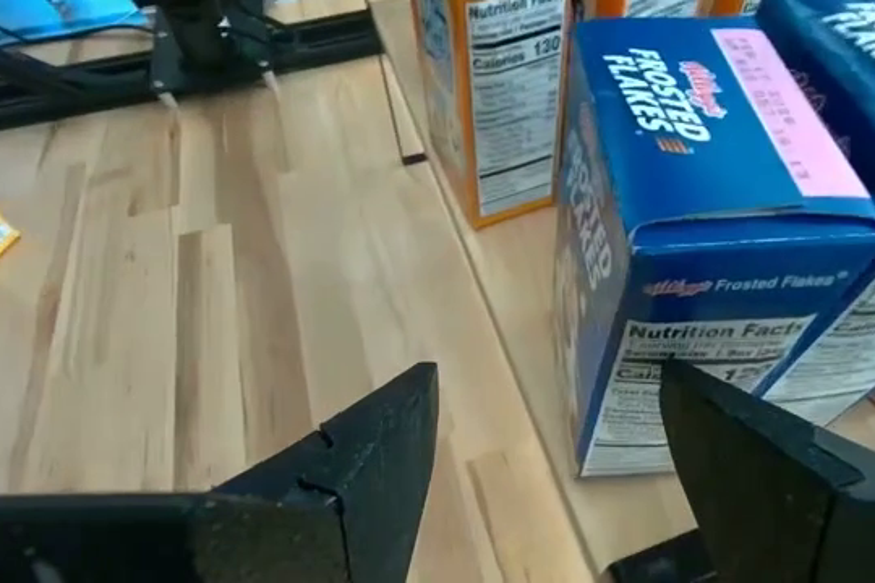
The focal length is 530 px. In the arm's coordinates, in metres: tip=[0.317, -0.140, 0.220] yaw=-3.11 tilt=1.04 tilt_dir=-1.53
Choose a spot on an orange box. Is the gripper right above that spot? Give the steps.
Orange box: at (490, 41)
Going straight down, the gripper lands: below the image
Gap right in the image ≈ -0.015 m
Gap up in the image ≈ 0.120 m
Image right, in the arm's axes = (cos(yaw), sin(yaw)) = (cos(-3.11), sin(-3.11)) = (-1.000, -0.032)
Image up, in the arm's axes = (-sin(yaw), cos(yaw)) = (0.032, -1.000)
Move = gap right · image right + gap up · image up = -0.015 · (-1.000, -0.032) + 0.120 · (0.032, -1.000) = (0.019, -0.120) m
Target = tip + move = (0.317, -0.140) + (0.019, -0.120) = (0.336, -0.260) m
Length of the move = √(0.019² + (-0.120)²) = 0.121 m
Lined up (within 0.02 m)? 0.121 ≥ 0.02, so no
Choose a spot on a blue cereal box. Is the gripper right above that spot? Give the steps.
Blue cereal box: at (720, 225)
Going straight down, the gripper lands: below the image
Gap right in the image ≈ 0.024 m
Gap up in the image ≈ 0.005 m
Image right, in the arm's axes = (cos(yaw), sin(yaw)) = (cos(-3.11), sin(-3.11)) = (-1.000, -0.032)
Image up, in the arm's axes = (-sin(yaw), cos(yaw)) = (0.032, -1.000)
Move = gap right · image right + gap up · image up = 0.024 · (-1.000, -0.032) + 0.005 · (0.032, -1.000) = (-0.024, -0.006) m
Target = tip + move = (0.317, -0.140) + (-0.024, -0.006) = (0.293, -0.146) m
Length of the move = √((-0.024)² + (-0.006)²) = 0.025 m
Lined up (within 0.02 m)? 0.025 ≥ 0.02, so no
